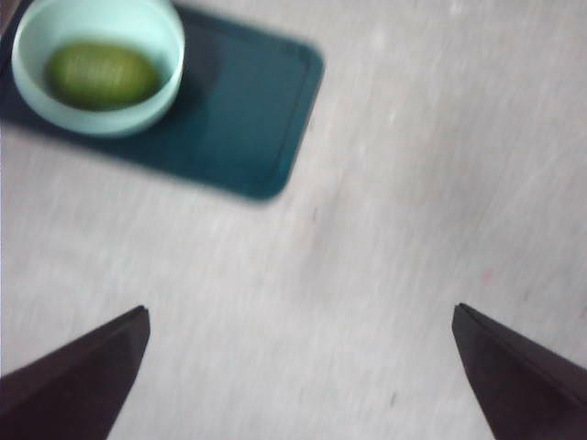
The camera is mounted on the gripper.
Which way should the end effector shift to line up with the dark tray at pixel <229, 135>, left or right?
My answer: left.
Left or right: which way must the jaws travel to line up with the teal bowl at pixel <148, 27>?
Left, that's it.
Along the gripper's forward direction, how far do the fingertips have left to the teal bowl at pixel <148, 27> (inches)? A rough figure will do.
Estimated 10 inches.
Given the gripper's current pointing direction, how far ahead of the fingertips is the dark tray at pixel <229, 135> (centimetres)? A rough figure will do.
Estimated 26 centimetres.
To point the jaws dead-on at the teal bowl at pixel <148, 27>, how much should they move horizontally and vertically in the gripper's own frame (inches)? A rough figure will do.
It's 5 inches to the left and 4 inches up in the gripper's frame.
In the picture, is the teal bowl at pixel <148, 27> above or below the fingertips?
In the picture, the teal bowl at pixel <148, 27> is above the fingertips.
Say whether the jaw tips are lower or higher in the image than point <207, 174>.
The jaw tips are lower in the image.
